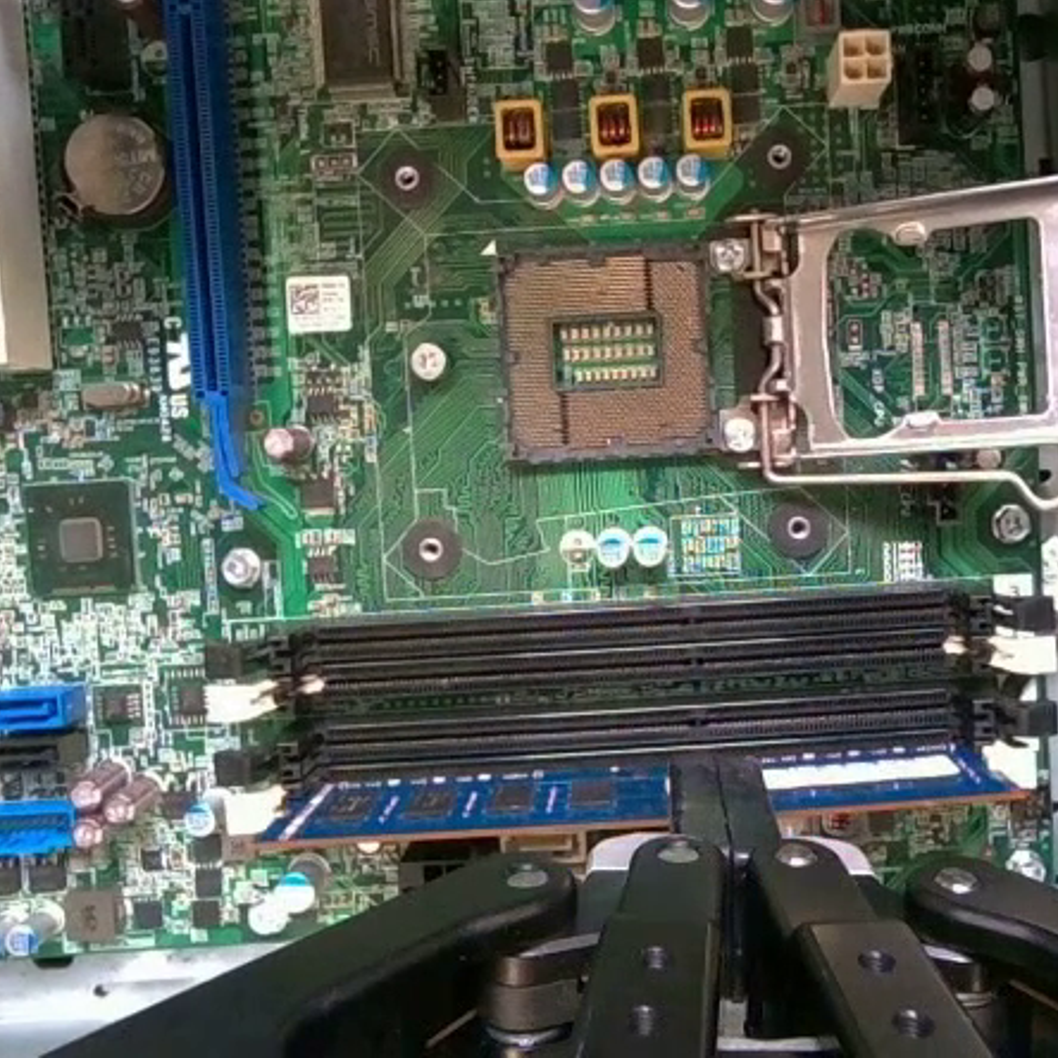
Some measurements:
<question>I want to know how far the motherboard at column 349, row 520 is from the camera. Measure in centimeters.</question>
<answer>19.2 centimeters</answer>
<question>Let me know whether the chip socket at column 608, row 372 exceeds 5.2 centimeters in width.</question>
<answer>no</answer>
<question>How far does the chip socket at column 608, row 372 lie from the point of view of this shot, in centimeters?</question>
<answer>19.0 centimeters</answer>
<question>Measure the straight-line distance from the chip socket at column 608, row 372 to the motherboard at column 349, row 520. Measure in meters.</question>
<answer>0.061 meters</answer>
